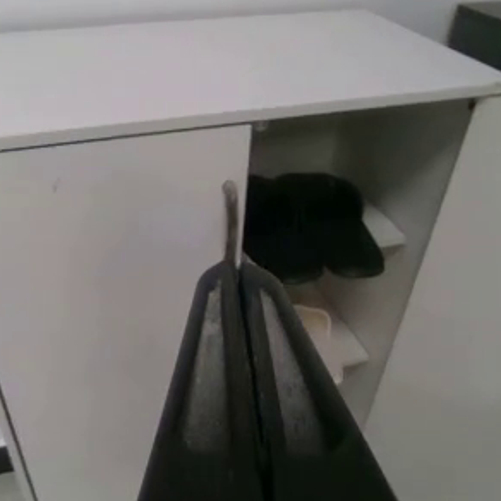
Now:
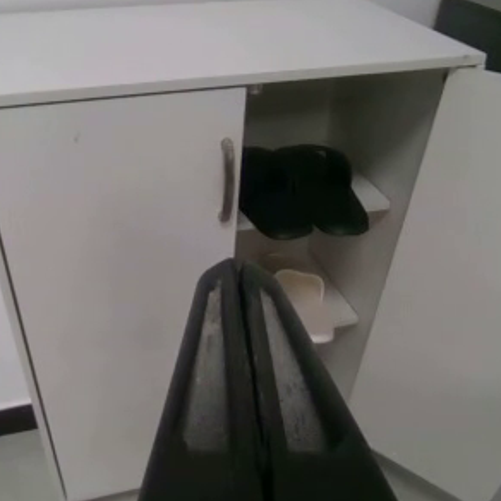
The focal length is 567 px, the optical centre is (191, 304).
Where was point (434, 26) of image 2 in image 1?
[452, 43]
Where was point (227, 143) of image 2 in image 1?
[229, 185]
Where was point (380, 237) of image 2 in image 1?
[395, 272]
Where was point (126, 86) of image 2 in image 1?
[112, 127]
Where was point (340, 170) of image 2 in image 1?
[350, 201]
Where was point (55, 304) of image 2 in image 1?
[36, 365]
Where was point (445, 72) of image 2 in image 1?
[472, 101]
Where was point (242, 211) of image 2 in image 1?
[247, 255]
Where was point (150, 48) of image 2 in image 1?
[140, 78]
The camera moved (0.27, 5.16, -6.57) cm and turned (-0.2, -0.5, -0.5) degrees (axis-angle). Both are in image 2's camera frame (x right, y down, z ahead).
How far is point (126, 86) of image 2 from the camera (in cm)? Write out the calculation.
In image 1: (112, 127)
Lens distortion: small
Corrected for the turn = (112, 127) rotated by (0.2, 0.5, 0.5) degrees = (119, 124)
Shift in y = 124 - 86 = 38 px
Pixels from centre = 124 - 304 = -180 px
Depth = (focal length * move down - pixels from centre * move ahead) / shift = (567 * 5.16 - (-180) * (-6.57)) / 38 = (2925.72 - 1182.6) / 38 = 1743.12 / 38 = 45.9 cm
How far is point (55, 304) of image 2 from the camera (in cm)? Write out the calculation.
In image 1: (36, 365)
Lens distortion: small
Corrected for the turn = (36, 365) rotated by (0.2, 0.5, 0.5) degrees = (41, 362)
Shift in y = 362 - 304 = 58 px
Pixels from centre = 362 - 304 = 58 px
Depth = (focal length * move down - pixels from centre * move ahead) / shift = (567 * 5.16 - 58 * (-6.57)) / 58 = (2925.72 - (-381.06)) / 58 = 3306.78 / 58 = 57.0 cm
